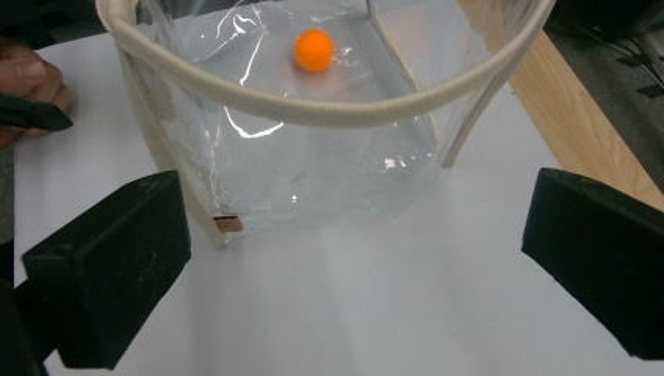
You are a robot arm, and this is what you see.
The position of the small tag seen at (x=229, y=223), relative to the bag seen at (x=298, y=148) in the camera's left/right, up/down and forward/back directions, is 43 mm left, 65 mm down and 78 mm back.
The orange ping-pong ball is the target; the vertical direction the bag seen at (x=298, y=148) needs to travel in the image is up.
